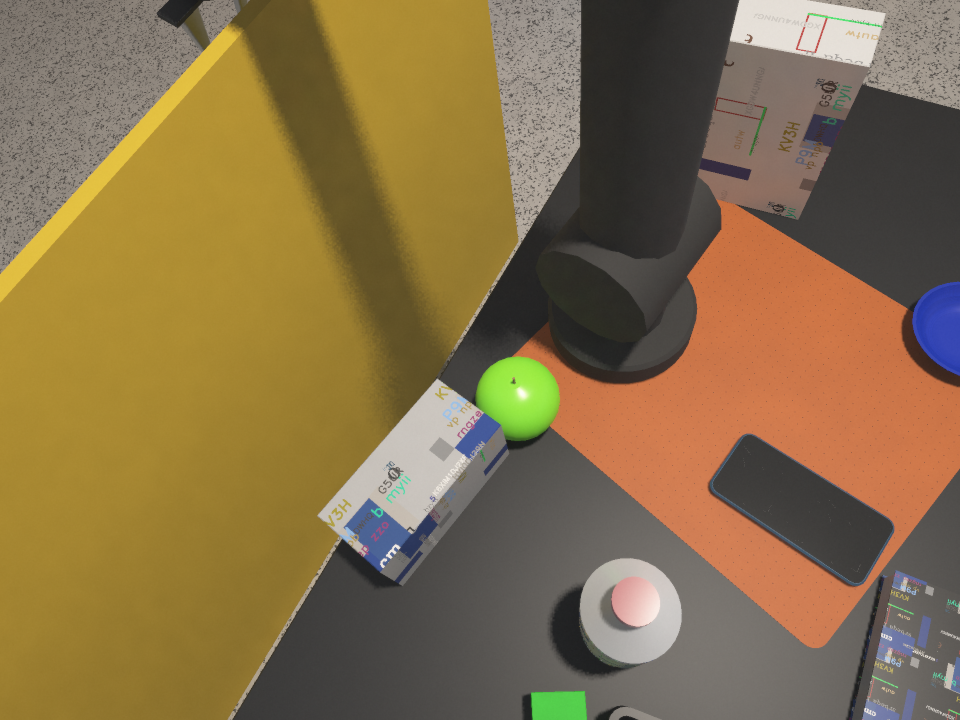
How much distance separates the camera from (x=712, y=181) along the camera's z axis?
0.73 metres

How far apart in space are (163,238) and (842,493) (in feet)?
2.12

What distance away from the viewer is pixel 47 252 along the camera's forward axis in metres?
0.54

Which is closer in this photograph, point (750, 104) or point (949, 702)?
point (949, 702)

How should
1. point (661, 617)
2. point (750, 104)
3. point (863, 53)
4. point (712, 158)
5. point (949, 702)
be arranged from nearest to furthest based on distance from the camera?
point (661, 617)
point (949, 702)
point (863, 53)
point (750, 104)
point (712, 158)

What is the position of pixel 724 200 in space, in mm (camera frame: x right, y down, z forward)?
(265, -173, 747)

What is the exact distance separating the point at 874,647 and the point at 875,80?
1472 mm

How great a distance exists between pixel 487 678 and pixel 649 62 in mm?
480

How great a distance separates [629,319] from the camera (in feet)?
1.82

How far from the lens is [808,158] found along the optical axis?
0.65 meters

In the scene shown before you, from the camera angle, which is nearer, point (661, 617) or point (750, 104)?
point (661, 617)

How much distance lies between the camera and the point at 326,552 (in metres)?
1.25

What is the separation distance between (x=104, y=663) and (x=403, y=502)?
50.5cm

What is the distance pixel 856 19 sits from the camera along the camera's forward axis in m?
0.57

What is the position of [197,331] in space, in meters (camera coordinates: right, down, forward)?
(-0.296, -0.030, 0.722)

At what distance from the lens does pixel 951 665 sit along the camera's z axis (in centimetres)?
51.5

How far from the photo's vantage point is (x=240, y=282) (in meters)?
0.75
